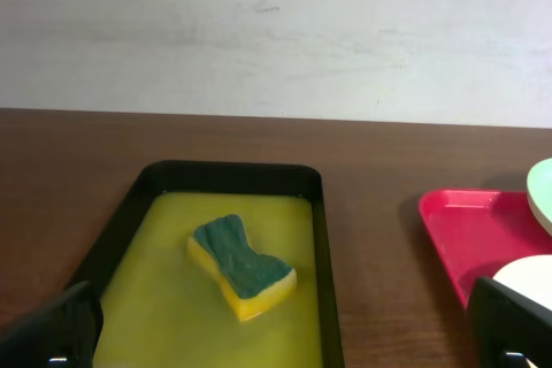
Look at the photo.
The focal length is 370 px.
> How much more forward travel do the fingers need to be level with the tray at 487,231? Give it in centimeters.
24.5 centimeters
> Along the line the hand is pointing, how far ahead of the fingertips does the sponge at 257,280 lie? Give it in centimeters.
14.2 centimeters
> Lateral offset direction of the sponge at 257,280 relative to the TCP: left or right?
Left
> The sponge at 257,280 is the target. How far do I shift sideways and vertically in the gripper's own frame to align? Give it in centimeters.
Left 2.2 centimeters / down 12.5 centimeters
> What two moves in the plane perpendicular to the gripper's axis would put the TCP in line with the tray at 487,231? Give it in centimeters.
Right 20.5 centimeters / down 15.5 centimeters
